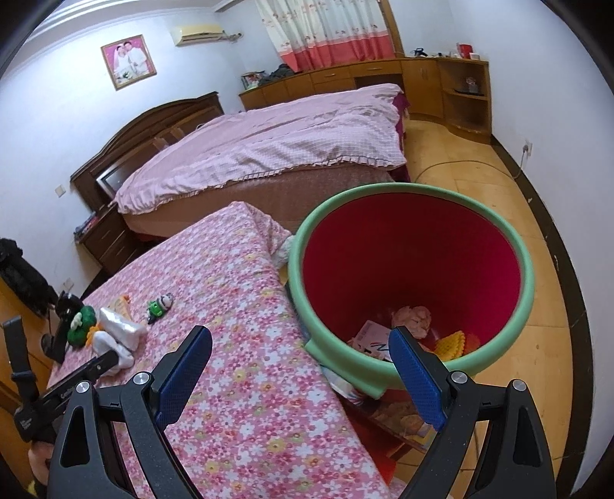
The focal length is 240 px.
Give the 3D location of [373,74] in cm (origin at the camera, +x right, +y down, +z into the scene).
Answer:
(83.9, -218.6, 201.5)

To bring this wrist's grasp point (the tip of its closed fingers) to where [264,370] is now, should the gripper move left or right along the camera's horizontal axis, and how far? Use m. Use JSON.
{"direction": "left", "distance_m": 0.031}

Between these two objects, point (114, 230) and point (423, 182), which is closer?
point (423, 182)

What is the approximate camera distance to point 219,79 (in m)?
2.397

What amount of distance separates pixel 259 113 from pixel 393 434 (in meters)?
2.334

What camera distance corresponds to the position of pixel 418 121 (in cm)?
214.9

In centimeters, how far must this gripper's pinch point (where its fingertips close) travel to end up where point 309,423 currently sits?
7.6

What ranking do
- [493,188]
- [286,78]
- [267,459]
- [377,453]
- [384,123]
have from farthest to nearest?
[286,78], [493,188], [384,123], [377,453], [267,459]

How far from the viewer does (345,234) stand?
0.960 ft

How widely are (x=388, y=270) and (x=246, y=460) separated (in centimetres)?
32.2

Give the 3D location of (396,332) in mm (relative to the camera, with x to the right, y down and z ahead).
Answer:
(45, 33, 104)

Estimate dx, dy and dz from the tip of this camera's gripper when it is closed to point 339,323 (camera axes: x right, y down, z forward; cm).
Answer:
(6.0, 6.1, 24.4)

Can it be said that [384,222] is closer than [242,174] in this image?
Yes

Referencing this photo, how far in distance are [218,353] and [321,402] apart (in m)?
0.107

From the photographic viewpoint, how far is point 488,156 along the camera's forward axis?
4.313 feet

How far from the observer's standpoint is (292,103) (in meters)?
1.813

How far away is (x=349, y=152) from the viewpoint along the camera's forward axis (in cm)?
62.7

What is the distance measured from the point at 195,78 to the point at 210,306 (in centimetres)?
322.8

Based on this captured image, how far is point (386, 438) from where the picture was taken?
1.007 ft

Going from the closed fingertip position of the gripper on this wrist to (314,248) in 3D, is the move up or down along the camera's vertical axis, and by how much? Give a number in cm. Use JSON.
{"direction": "up", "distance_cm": 5.2}

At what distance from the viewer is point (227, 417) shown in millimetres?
155

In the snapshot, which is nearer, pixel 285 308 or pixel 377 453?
pixel 285 308

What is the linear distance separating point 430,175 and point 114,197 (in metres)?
2.430

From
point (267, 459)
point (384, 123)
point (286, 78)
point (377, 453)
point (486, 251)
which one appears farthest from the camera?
point (286, 78)

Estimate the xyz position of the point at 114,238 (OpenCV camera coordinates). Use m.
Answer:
(-1.473, -0.189, 1.439)

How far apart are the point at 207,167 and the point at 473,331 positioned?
1.130m

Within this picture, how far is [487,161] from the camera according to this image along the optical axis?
4.157 ft
